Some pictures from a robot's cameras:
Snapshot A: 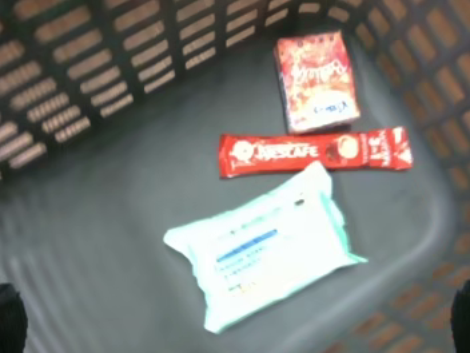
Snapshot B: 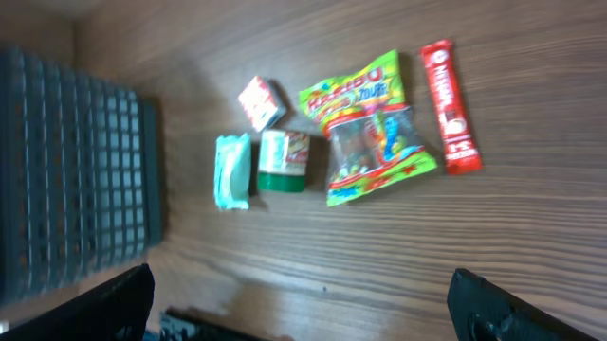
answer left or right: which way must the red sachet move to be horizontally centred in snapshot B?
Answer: left
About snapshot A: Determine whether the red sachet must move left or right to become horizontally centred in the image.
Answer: left
